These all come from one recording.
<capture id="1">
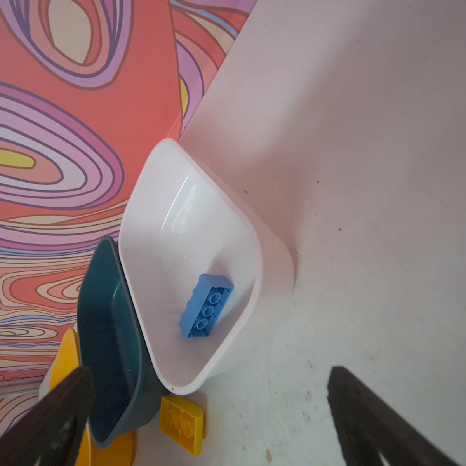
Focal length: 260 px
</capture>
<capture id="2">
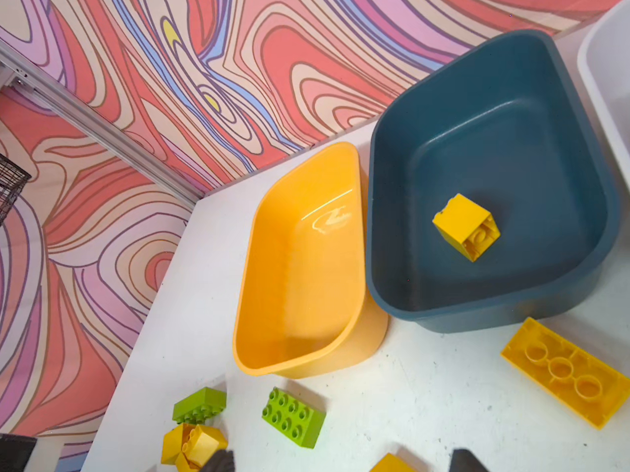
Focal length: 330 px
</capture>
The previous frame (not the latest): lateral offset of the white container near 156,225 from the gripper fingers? left 7.1 cm
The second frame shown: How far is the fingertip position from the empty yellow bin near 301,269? 34.6 cm
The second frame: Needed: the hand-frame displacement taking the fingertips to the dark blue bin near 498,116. right 16.9 cm, up 7.3 cm, forward 30.8 cm
